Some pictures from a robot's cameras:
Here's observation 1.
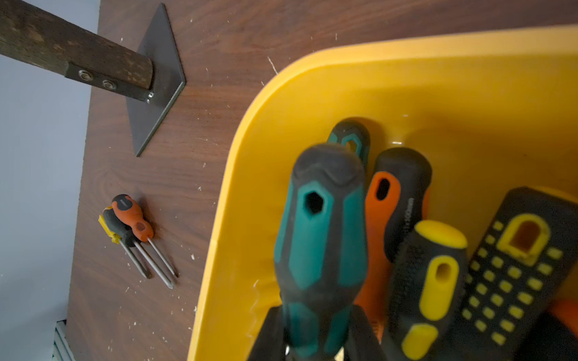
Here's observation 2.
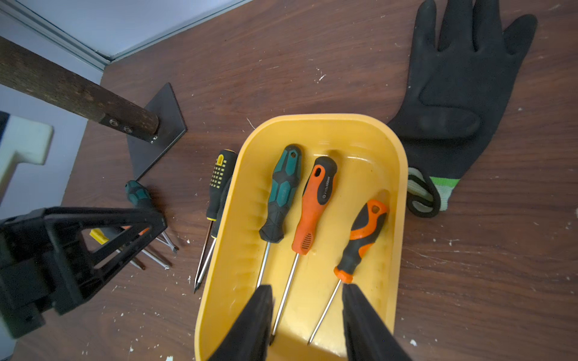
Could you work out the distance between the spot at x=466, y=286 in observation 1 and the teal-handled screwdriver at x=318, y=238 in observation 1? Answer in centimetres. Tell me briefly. Around 7.0 cm.
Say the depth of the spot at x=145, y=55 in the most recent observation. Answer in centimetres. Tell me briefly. That's 52.5 cm.
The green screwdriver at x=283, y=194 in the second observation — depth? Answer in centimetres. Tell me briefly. That's 23.1 cm.
